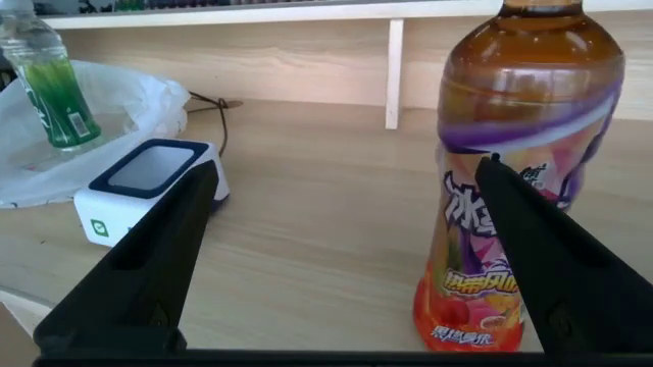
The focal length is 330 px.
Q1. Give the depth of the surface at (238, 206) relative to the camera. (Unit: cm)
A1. 37.9 centimeters

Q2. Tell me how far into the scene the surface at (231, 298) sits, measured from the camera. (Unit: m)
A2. 0.273 meters

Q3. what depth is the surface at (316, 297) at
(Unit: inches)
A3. 10.5 inches

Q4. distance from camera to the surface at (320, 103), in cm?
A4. 64.7 centimeters

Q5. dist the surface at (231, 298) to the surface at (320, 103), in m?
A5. 0.455 meters

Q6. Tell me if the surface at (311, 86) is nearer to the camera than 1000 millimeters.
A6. yes

